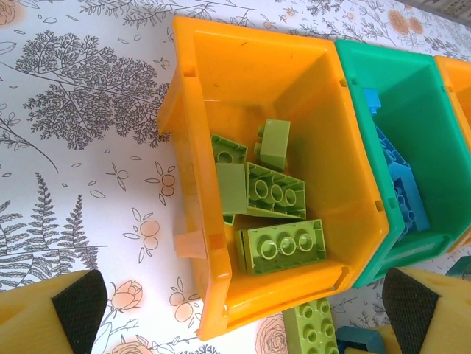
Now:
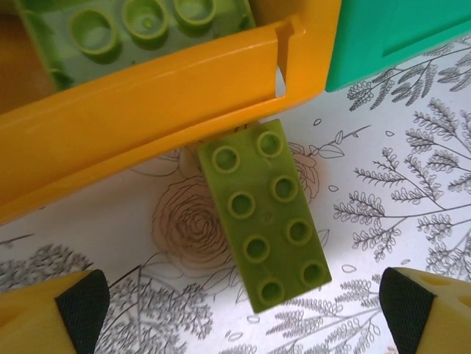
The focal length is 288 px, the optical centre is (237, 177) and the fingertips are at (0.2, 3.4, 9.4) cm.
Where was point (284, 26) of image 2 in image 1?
[345, 268]
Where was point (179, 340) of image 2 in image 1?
out of view
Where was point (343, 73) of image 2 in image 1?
[359, 283]
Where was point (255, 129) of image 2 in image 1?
[319, 299]
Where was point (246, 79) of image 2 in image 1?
[326, 283]
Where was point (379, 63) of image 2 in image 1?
[372, 279]
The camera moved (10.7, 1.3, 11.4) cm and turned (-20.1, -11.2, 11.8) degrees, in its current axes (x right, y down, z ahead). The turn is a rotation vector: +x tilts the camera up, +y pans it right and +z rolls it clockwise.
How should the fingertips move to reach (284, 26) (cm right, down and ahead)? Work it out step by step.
Match in image 1: (345, 268)
Lens distortion: small
With the camera's turn undone = (345, 268) rotated by (20.1, 11.2, -11.8) degrees = (417, 137)
Disparity in x = 417 − 284 = 133 px
Pixels from centre = 417 − 237 = 180 px
Depth = (focal length × move right − pixels from centre × move ahead) / disparity = (288 × 10.7 − 180 × 11.4) / 133 = (3081.6 − 2052) / 133 = 1029.6 / 133 = 7.7 cm
Right of the camera = (x − centre x) × depth / focal length = (284 − 237) × 7.7 / 288 = 1.3 cm
Down from the camera = (y − centre y) × depth / focal length = (26 − 177) × 7.7 / 288 = -4.0 cm
Offset = (right, down, depth) − fingertips = (1.3, -4.0, 7.7) − (0.2, 3.4, 9.4) = (1.1, -7.4, -1.7) cm
Between the fingers? no
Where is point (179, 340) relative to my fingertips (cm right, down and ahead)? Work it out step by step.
Match in image 1: out of view, so can't triangulate
Estimated depth ≈ 11.6 cm
Right of the camera = (x − centre x) × depth / focal length = (179 − 237) × 11.6 / 288 = -2.3 cm
Down from the camera = (y − centre y) × depth / focal length = (340 − 177) × 11.6 / 288 = 6.6 cm
Offset = (right, down, depth) − fingertips = (-2.3, 6.6, 11.6) − (0.2, 3.4, 9.4) = (-2.5, 3.2, 2.2) cm
Between the fingers? no
